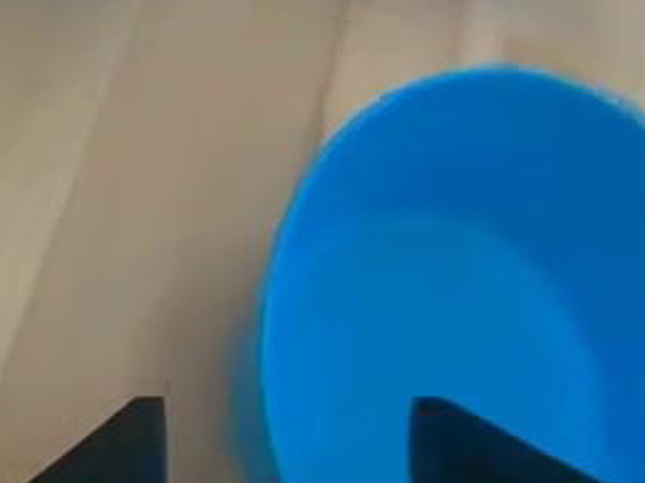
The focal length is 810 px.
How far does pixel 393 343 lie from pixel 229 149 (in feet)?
0.206

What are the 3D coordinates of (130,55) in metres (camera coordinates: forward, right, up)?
(0.198, -0.048, 0.046)

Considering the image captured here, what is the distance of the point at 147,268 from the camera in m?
0.186

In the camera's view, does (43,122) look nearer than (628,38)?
Yes

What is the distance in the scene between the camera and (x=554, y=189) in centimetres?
21.1

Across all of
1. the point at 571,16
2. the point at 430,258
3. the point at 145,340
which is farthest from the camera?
the point at 571,16

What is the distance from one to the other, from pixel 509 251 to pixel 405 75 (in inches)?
2.27

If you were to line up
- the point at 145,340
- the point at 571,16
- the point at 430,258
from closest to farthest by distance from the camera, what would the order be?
the point at 145,340 < the point at 430,258 < the point at 571,16

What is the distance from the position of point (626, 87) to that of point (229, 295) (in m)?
0.159

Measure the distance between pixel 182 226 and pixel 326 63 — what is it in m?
0.065

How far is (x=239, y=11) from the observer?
21.7cm

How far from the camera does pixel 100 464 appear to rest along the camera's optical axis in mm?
77

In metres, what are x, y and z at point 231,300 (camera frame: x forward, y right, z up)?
(0.192, -0.022, -0.014)

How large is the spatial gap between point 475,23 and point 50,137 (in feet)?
0.445

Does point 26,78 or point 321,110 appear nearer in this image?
point 26,78

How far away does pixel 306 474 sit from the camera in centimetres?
17.9

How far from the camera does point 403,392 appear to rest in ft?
0.652

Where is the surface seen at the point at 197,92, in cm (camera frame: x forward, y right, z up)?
(20.4, -3.2, 3.7)

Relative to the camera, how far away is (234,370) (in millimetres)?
186

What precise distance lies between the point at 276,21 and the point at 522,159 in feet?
0.242

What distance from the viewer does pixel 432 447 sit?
9.6cm

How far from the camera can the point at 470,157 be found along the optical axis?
0.202 metres
